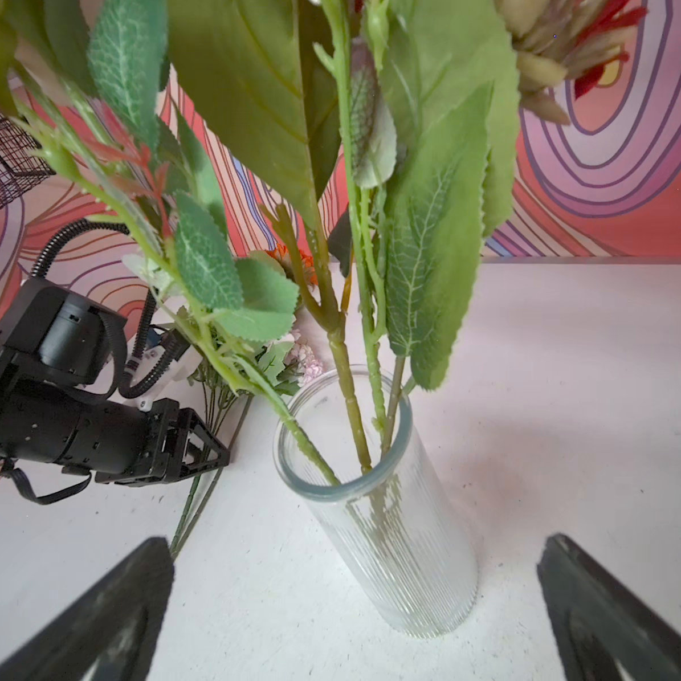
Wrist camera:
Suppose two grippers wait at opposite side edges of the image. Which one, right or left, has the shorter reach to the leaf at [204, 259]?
left

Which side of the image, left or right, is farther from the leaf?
right

